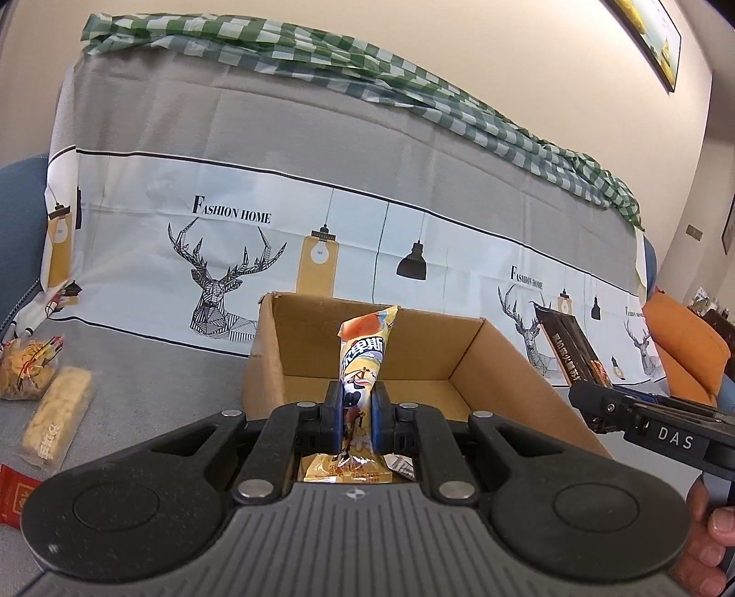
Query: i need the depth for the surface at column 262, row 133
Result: 47.0 centimetres
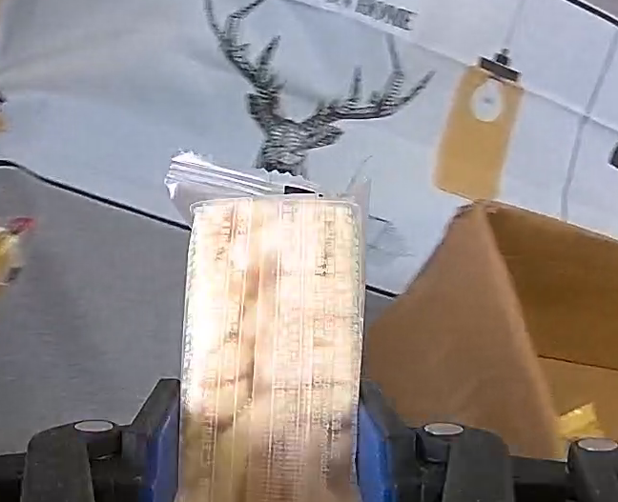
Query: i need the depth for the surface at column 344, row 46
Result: 53.8 centimetres
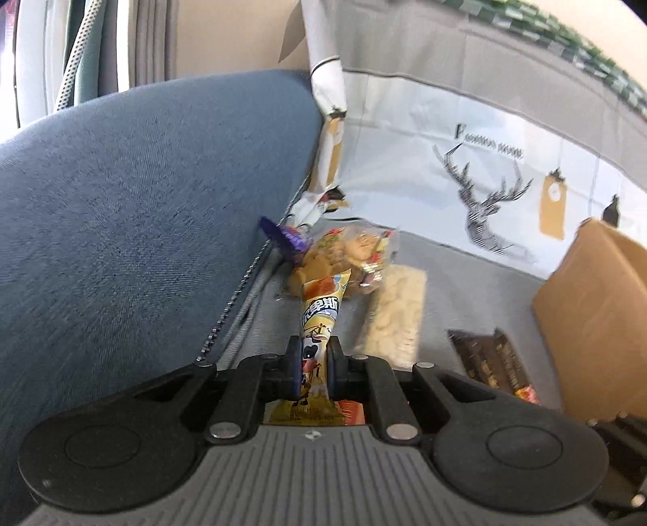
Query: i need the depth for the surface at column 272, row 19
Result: 52.2 centimetres
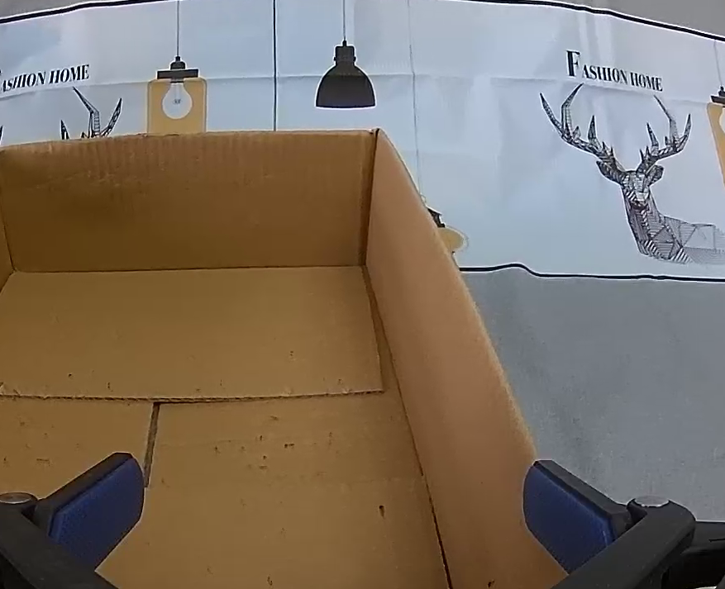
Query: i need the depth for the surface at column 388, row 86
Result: 58.5 centimetres
